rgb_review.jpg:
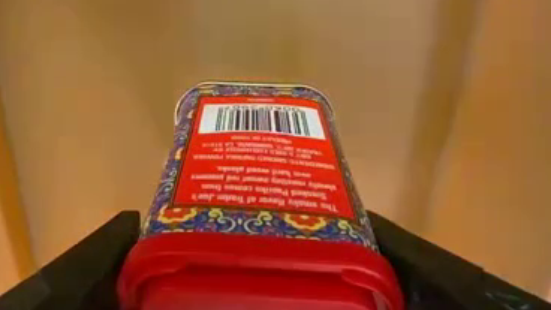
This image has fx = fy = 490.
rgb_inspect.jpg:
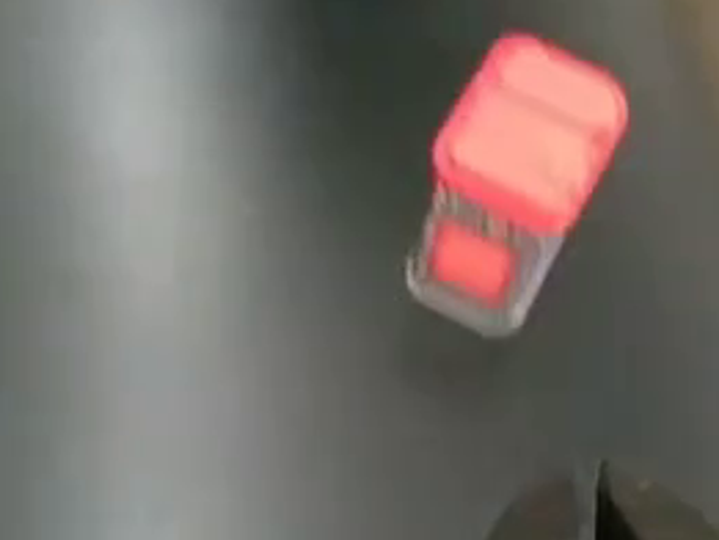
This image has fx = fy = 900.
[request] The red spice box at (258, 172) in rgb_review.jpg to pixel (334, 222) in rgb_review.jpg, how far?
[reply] Roughly 1.9 centimetres
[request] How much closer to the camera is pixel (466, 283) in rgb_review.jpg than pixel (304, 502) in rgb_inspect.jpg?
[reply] 22.9 centimetres
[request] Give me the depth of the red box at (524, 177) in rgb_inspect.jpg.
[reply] Roughly 27.8 centimetres
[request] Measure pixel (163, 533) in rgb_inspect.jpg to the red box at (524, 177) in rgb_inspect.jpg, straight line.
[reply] Roughly 16.2 centimetres
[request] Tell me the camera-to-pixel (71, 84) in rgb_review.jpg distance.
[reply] Roughly 15.6 centimetres
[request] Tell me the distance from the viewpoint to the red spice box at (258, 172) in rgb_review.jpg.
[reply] Roughly 9.7 centimetres
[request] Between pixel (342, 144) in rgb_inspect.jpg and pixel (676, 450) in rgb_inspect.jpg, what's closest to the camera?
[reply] Pixel (676, 450) in rgb_inspect.jpg
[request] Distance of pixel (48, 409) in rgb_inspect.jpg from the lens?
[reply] Roughly 31.6 centimetres
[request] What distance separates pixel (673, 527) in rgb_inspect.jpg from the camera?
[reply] Roughly 8.0 centimetres
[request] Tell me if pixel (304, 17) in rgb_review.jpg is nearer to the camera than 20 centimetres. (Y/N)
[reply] Y
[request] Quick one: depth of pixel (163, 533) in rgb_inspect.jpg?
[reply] Roughly 29.8 centimetres
